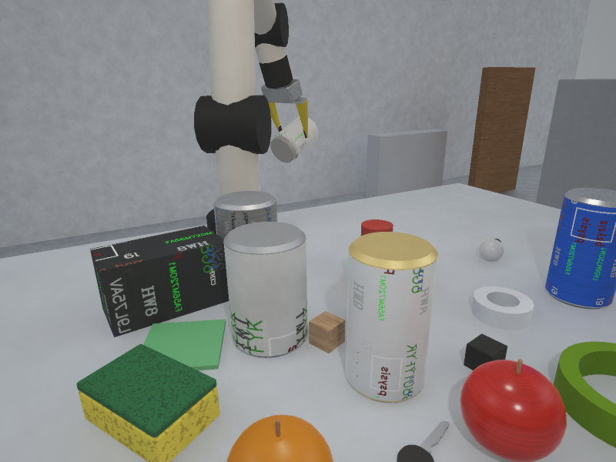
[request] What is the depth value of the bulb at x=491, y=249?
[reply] Around 55 centimetres.
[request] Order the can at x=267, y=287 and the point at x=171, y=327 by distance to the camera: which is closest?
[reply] the can at x=267, y=287
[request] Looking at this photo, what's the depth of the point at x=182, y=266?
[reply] Approximately 43 centimetres.
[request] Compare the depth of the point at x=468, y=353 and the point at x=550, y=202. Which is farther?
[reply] The farther one is the point at x=550, y=202.
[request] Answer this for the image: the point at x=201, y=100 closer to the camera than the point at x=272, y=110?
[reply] Yes.
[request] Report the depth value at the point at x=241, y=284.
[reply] That's 35 centimetres.
